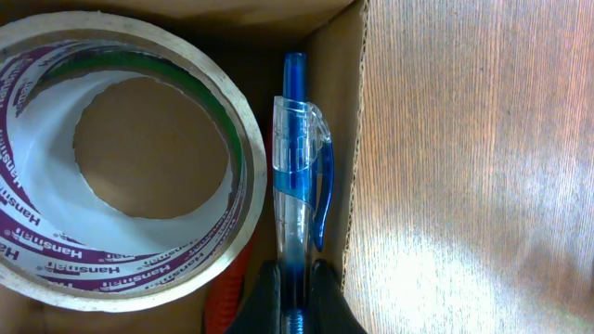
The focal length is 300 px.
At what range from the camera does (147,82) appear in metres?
0.153

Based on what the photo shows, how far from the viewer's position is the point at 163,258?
122mm

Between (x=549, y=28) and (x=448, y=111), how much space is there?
8.7 centimetres

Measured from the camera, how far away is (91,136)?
0.153 metres

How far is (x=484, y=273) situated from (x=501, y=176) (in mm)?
81

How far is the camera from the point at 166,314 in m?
0.188

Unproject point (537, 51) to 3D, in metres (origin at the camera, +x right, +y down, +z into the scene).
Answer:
(0.160, -0.077, 0.198)

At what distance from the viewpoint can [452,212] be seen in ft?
0.709

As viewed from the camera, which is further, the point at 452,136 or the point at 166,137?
the point at 452,136

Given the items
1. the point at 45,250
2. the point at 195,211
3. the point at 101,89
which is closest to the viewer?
the point at 45,250

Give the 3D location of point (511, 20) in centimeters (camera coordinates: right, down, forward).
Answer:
(13.5, -9.3, 18.8)

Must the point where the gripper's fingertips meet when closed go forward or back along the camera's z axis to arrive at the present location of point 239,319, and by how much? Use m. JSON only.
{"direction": "back", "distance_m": 0.035}

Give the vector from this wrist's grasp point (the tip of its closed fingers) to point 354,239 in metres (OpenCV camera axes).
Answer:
(0.039, 0.015, 0.108)

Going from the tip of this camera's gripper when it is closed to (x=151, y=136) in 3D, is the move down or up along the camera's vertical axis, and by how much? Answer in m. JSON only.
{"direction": "up", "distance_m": 0.050}

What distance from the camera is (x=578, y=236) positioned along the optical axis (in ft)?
0.830

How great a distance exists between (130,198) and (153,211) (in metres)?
0.014

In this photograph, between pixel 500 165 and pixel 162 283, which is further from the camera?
pixel 500 165

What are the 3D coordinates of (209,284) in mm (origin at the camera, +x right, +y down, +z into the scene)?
(-55, 73, 189)

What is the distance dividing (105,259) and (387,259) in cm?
17.3

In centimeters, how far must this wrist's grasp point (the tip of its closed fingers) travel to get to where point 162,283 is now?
4.9

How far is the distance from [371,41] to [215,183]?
0.397 ft

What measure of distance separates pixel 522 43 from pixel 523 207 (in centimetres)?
12.1

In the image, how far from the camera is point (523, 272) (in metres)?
0.249

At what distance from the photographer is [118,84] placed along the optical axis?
0.150 metres

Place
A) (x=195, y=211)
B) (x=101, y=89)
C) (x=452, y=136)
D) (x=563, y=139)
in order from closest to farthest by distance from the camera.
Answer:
(x=101, y=89)
(x=195, y=211)
(x=452, y=136)
(x=563, y=139)

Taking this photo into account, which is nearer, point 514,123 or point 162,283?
point 162,283

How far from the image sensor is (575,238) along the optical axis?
25.3 centimetres
